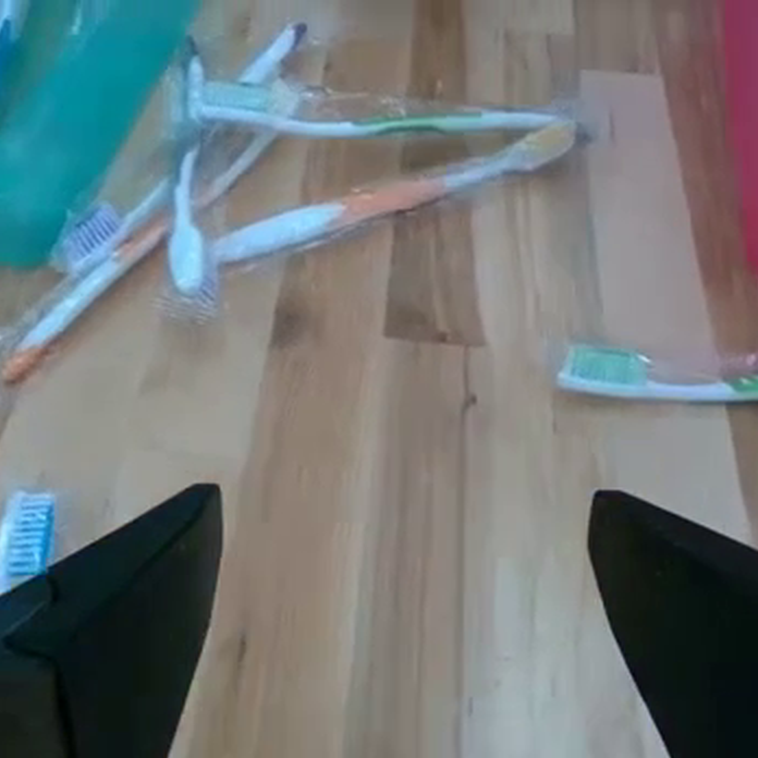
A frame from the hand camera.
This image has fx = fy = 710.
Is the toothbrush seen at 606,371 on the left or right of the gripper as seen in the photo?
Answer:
Right
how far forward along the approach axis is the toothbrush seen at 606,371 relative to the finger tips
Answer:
15.9 centimetres
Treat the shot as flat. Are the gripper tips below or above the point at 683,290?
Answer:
Below
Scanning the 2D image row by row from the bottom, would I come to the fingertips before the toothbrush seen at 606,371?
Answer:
Yes
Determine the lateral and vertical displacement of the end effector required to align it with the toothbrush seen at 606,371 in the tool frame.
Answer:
9.0 centimetres to the right / 3.0 centimetres down
